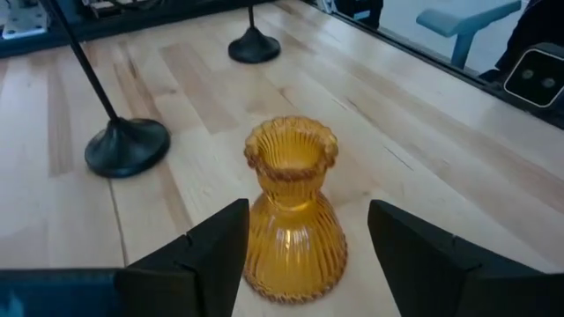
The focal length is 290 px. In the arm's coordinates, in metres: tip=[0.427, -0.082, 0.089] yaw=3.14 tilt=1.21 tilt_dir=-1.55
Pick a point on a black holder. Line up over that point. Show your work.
Black holder: at (256, 48)
Going straight down, the gripper lands at: (311, 288)
Error right in the picture ≈ -0.048 m
Error up in the picture ≈ 0.294 m
Picture right, in the arm's axes = (cos(yaw), sin(yaw)) = (cos(3.14), sin(3.14)) = (-1.000, 0.002)
Picture up, in the arm's axes = (-sin(yaw), cos(yaw)) = (-0.002, -1.000)
Move = error right · picture right + error up · picture up = -0.048 · (-1.000, 0.002) + 0.294 · (-0.002, -1.000) = (0.047, -0.294) m
New position = tip + move = (0.427, -0.082) + (0.047, -0.294) = (0.474, -0.376) m
Length of the move = √(0.047² + (-0.294)²) = 0.298 m
Lined up already (within 0.02 m)? 0.298 ≥ 0.02, so no
